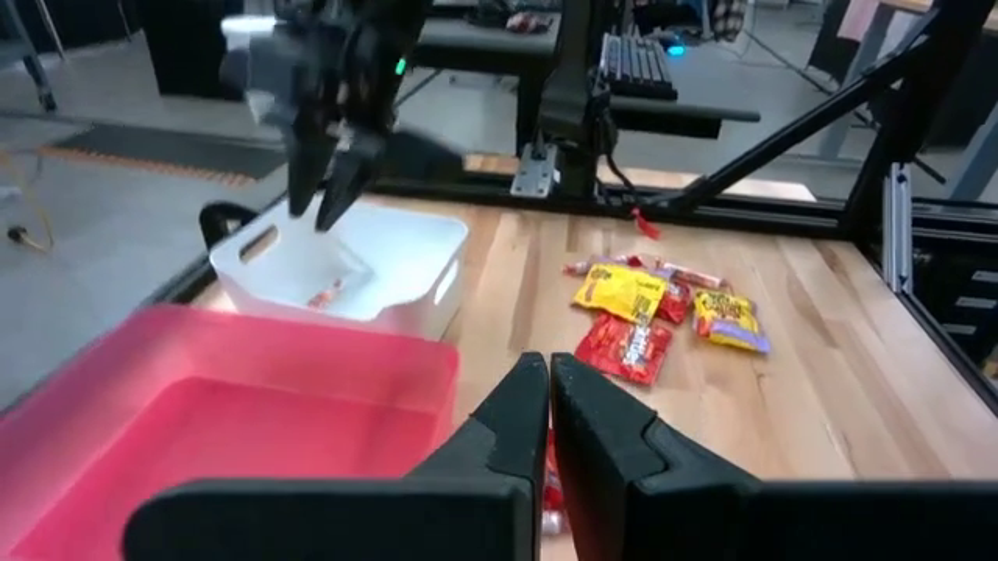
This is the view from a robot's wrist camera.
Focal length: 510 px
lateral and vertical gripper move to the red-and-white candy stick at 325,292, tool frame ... left by 19.0 cm, down by 12.3 cm
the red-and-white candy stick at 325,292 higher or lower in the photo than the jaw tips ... higher
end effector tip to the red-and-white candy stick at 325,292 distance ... 43.7 cm
